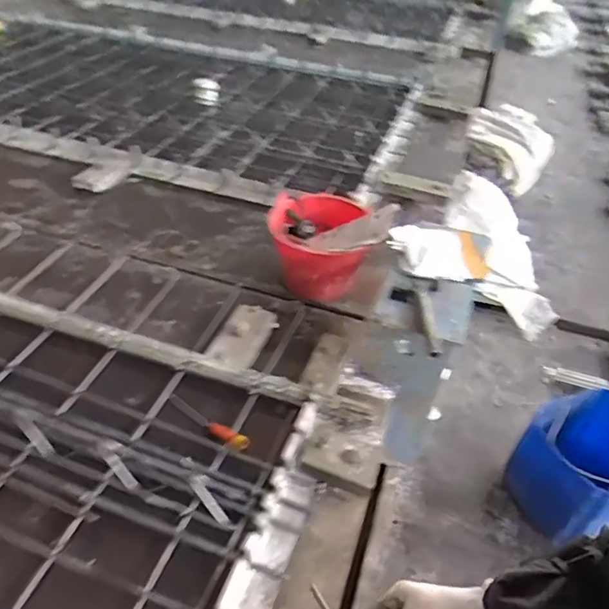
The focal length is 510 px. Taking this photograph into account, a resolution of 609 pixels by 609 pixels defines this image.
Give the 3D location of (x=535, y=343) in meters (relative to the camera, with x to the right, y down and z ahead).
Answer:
(1.009, 0.170, 2.243)

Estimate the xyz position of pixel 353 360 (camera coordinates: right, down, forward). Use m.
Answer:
(0.127, 0.146, 1.327)

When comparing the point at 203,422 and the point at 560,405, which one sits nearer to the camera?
the point at 203,422

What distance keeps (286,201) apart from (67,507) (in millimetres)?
961

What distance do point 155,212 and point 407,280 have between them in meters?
1.170

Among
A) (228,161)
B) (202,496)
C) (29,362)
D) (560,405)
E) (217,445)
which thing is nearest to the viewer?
(202,496)

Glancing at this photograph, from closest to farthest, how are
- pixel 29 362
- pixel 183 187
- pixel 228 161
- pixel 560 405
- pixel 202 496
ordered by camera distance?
pixel 202 496 < pixel 29 362 < pixel 560 405 < pixel 183 187 < pixel 228 161

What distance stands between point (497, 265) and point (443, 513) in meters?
1.270

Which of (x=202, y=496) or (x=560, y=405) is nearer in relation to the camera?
(x=202, y=496)

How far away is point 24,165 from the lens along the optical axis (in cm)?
205.2

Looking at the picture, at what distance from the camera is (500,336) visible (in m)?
2.214

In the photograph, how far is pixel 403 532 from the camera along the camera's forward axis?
1498 mm

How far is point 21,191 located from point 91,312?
92.3cm

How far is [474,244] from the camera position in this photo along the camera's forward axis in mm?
1511

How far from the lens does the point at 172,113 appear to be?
2.358 meters

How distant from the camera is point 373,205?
2.191 meters

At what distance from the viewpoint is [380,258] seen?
1465 mm

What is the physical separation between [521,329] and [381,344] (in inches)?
51.09

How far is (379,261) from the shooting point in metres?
1.494

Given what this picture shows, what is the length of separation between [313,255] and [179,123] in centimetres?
133.2

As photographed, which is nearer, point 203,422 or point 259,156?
point 203,422

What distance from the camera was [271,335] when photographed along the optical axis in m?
1.418

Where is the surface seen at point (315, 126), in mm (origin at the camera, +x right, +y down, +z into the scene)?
(57, -908, 2616)
